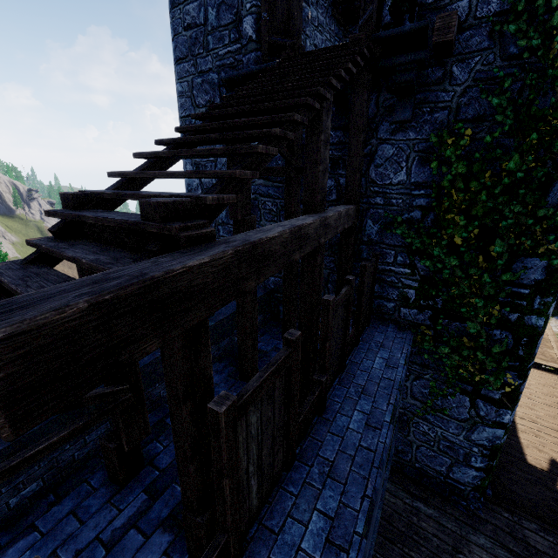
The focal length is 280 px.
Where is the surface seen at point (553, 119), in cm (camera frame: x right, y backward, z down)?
(417, -425, -242)

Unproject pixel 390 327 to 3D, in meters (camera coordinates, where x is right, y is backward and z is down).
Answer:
(2.53, -6.35, 1.10)

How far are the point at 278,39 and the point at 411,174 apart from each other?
4399mm

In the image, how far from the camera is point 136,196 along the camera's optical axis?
2.44 metres

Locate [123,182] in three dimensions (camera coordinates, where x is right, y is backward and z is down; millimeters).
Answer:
(-1684, -3020, -1043)

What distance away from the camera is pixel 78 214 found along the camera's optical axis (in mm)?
2383

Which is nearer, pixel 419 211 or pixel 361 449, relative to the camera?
pixel 361 449

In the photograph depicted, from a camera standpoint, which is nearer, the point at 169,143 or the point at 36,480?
the point at 169,143

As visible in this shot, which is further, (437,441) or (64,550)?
(437,441)

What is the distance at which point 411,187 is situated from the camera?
5.56m

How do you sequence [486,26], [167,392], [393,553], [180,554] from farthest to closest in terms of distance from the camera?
1. [393,553]
2. [486,26]
3. [180,554]
4. [167,392]

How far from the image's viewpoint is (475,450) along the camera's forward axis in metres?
6.19

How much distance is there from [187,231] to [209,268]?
40cm

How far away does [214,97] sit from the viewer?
7.73m

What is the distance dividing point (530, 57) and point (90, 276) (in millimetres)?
6434

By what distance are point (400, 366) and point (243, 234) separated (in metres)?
4.10

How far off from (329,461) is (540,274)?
475cm

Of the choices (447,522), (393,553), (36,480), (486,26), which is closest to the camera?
(36,480)

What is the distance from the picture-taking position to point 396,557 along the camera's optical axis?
18.3 feet

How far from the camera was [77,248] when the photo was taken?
2328mm

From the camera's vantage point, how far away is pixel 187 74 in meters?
8.07

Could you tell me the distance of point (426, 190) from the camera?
543 centimetres

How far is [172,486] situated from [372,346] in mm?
4091
